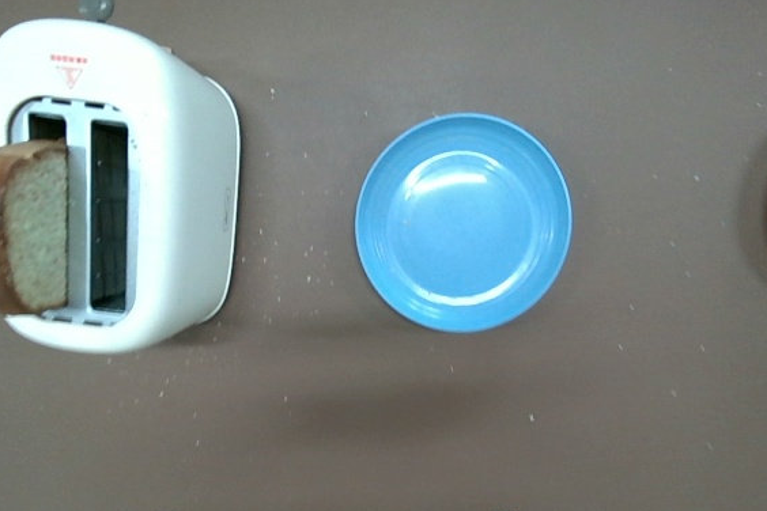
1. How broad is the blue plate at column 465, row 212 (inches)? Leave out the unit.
7.8
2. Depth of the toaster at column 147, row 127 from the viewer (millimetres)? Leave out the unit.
341
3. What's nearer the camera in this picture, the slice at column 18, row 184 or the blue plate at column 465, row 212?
slice
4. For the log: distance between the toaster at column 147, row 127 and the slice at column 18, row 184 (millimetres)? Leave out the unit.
85
